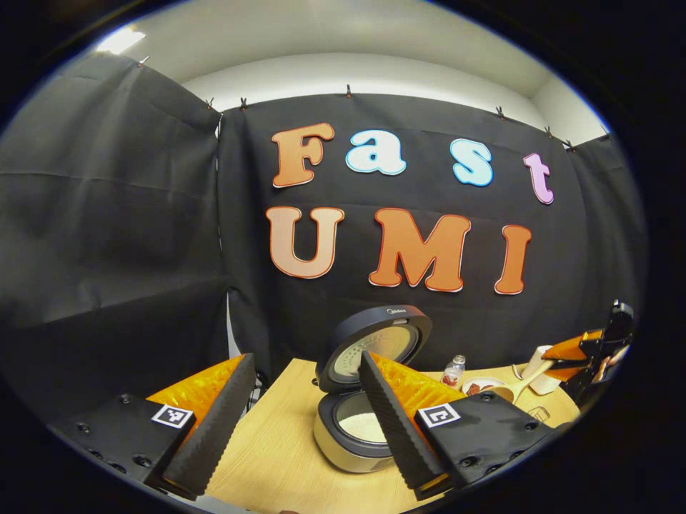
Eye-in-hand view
- the point at [485, 252] range from camera: 76.8 cm
- the point at [384, 224] range from camera: 81.0 cm
- the point at [121, 315] range from camera: 37.4 cm
- the point at [257, 426] range from camera: 41.6 cm
- the point at [405, 217] range from camera: 80.1 cm
- the point at [206, 238] range from camera: 80.0 cm
